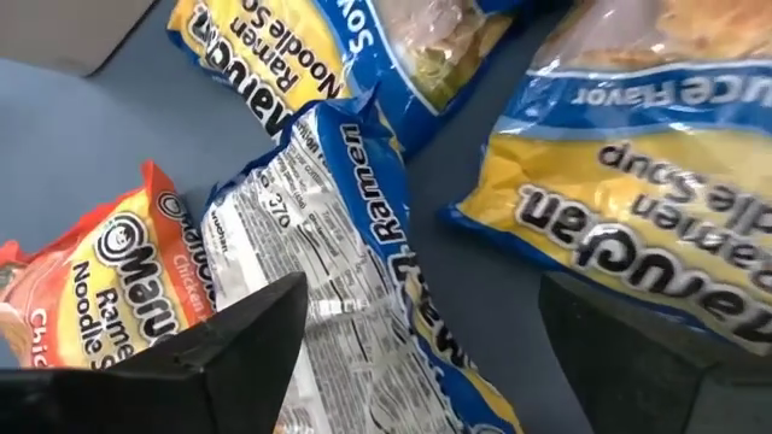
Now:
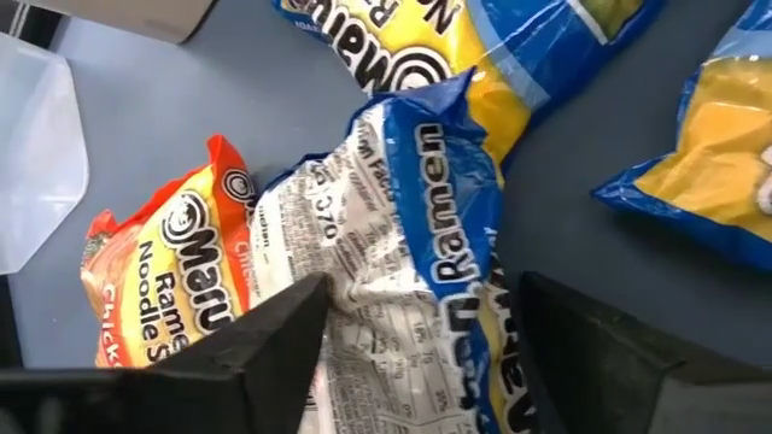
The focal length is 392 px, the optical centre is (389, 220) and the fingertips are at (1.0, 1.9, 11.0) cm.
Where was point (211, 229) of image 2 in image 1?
[150, 246]
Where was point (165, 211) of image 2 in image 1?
[99, 233]
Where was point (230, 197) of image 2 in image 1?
[166, 215]
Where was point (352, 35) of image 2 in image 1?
[263, 95]
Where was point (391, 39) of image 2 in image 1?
[294, 102]
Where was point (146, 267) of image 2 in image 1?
[84, 286]
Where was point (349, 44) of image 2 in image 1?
[260, 102]
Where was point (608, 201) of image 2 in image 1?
[444, 219]
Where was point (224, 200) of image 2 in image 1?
[161, 219]
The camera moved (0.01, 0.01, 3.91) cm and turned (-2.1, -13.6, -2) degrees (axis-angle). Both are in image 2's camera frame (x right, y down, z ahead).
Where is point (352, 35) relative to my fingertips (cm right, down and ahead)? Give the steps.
In image 1: (263, 95)
Lens distortion: small
With the camera's turn undone = (263, 95) rotated by (2.1, 13.6, 2) degrees = (364, 82)
Shift in y = 82 - 35 = 47 px
Pixels from centre = 82 - 220 = -138 px
Depth = (focal length * move down - pixels from centre * move ahead) / shift = (392 * 0.01 - (-138) * 3.91) / 47 = (3.92 - (-539.58)) / 47 = 543.5 / 47 = 11.6 cm
Right of the camera = (x - centre x) * depth / focal length = (352 - 389) * 11.6 / 392 = -1.1 cm
Down from the camera = (y - centre y) * depth / focal length = (35 - 220) * 11.6 / 392 = -5.5 cm
From the fingertips = (right, down, depth) - fingertips = (-1.1, -5.5, 11.6) - (1.0, 1.9, 11.0) = (-2.1, -7.4, 0.6) cm
Between the fingers? no
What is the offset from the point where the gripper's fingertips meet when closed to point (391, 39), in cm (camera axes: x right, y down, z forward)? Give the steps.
In image 1: (294, 102)
Lens distortion: small
With the camera's turn undone = (294, 102) rotated by (2.1, 13.6, 2) degrees = (393, 88)
Shift in y = 88 - 39 = 49 px
Pixels from centre = 88 - 220 = -132 px
Depth = (focal length * move down - pixels from centre * move ahead) / shift = (392 * 0.01 - (-132) * 3.91) / 49 = (3.92 - (-516.12)) / 49 = 520.04 / 49 = 10.6 cm
Right of the camera = (x - centre x) * depth / focal length = (391 - 389) * 10.6 / 392 = 0.1 cm
Down from the camera = (y - centre y) * depth / focal length = (39 - 220) * 10.6 / 392 = -4.9 cm
From the fingertips = (right, down, depth) - fingertips = (0.1, -4.9, 10.6) - (1.0, 1.9, 11.0) = (-0.9, -6.8, -0.4) cm
Between the fingers? no
